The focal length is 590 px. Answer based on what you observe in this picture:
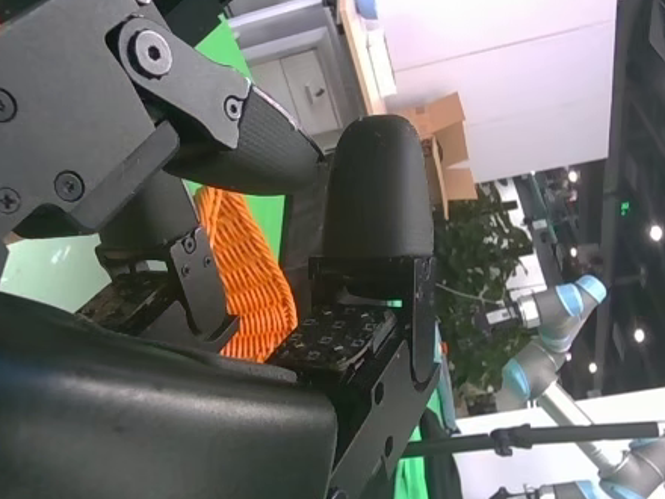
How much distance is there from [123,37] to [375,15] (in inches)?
91.68

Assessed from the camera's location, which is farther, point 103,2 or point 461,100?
point 461,100

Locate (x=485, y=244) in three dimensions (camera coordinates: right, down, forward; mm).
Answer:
(1200, -41, 4573)

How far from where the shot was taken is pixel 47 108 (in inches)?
3.65

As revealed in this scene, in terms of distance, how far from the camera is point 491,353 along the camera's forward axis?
4187mm

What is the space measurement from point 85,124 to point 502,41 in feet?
8.299

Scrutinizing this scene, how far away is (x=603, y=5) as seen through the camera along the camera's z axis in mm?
2311

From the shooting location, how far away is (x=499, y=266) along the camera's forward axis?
455.6cm

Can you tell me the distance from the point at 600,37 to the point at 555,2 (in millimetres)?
272

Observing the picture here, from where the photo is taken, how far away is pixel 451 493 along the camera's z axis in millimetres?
1241

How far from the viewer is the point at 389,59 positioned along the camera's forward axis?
2.351 m

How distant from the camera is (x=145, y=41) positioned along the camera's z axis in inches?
4.21

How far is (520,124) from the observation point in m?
2.650

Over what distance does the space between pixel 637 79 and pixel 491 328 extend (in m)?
4.246

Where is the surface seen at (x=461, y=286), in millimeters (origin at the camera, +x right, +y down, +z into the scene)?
(1012, 291, 4574)

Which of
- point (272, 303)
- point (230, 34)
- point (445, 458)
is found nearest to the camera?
point (272, 303)

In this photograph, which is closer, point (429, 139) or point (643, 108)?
point (429, 139)

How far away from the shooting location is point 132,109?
0.345 feet

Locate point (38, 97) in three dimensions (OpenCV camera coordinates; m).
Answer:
(-0.045, -0.023, 0.091)

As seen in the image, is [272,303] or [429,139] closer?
[272,303]

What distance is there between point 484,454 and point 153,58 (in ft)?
6.552

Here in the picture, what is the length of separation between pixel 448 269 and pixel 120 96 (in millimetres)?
4589

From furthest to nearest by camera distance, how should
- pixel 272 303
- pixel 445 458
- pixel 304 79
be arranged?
1. pixel 304 79
2. pixel 445 458
3. pixel 272 303
